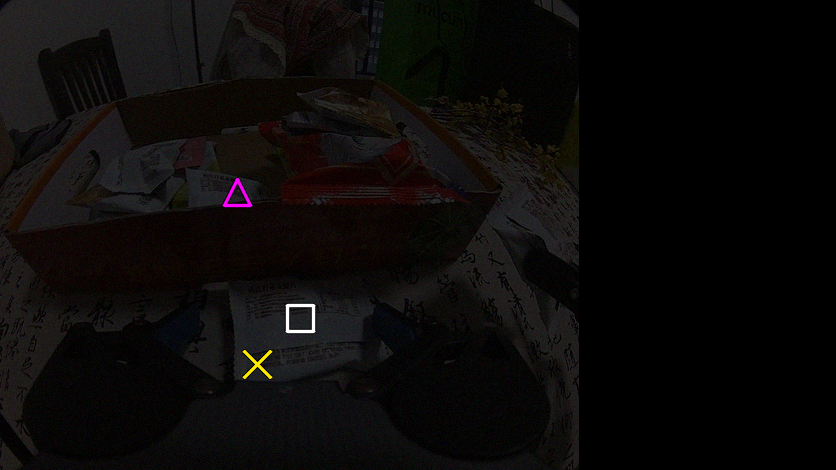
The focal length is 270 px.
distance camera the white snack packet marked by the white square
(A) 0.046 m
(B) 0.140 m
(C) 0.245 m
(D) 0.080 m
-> (B)
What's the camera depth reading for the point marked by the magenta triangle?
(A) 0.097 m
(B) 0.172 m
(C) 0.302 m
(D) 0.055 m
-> (B)
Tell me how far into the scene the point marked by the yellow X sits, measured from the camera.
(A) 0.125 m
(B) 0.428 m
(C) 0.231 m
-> (A)
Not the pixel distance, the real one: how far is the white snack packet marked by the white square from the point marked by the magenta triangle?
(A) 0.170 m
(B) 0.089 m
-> (B)
